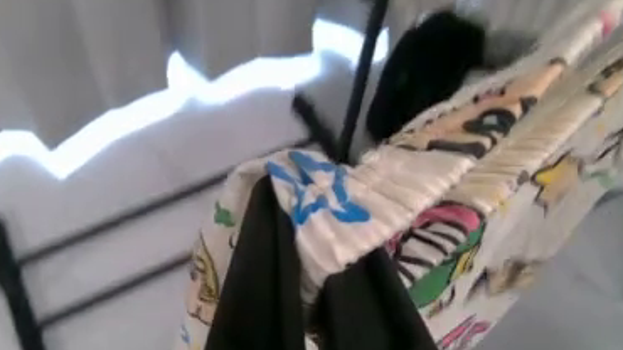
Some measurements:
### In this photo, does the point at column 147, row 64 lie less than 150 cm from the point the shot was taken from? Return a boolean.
True

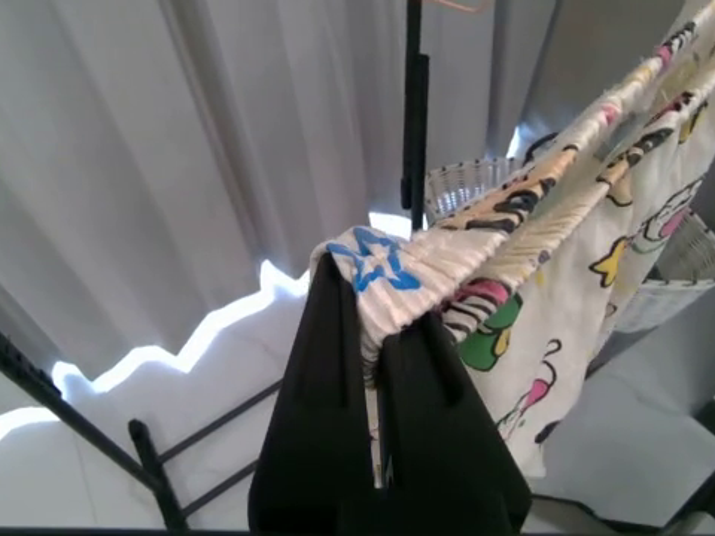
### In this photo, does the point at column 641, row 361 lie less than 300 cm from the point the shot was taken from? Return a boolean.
True

